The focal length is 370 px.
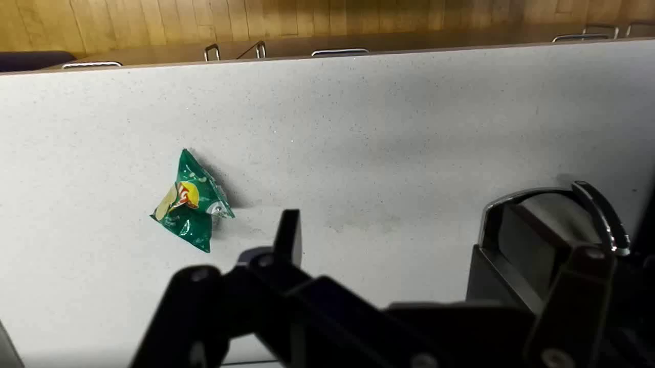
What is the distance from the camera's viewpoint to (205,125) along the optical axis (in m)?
0.583

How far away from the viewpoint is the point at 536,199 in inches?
25.24

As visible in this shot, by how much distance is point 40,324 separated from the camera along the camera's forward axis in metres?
0.734

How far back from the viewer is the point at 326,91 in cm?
56.9

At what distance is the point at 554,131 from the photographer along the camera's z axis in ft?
2.019

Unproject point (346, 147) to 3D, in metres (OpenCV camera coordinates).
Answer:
(0.026, -0.053, 0.609)

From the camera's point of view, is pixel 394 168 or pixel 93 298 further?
pixel 93 298

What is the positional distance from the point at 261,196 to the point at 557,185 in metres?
0.521

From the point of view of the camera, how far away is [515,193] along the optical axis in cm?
65.9

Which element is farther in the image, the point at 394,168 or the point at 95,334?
the point at 95,334

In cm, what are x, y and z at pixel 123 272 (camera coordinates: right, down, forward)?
(-38.4, 17.1, 69.2)

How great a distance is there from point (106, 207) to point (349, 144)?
1.400ft

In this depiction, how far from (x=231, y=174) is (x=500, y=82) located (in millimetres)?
453

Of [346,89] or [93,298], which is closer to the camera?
[346,89]

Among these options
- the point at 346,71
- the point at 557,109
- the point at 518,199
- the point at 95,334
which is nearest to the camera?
the point at 346,71

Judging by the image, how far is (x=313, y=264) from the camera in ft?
2.314

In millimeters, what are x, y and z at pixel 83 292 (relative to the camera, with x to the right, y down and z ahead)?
(-469, 214, 707)

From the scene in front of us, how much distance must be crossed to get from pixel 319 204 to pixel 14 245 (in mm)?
540

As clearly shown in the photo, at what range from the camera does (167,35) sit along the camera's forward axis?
133.9 cm

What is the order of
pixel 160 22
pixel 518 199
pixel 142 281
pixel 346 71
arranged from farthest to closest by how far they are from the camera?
1. pixel 160 22
2. pixel 142 281
3. pixel 518 199
4. pixel 346 71

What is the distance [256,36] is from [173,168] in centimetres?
89.4

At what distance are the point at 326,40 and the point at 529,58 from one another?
829 millimetres

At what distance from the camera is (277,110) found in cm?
57.8
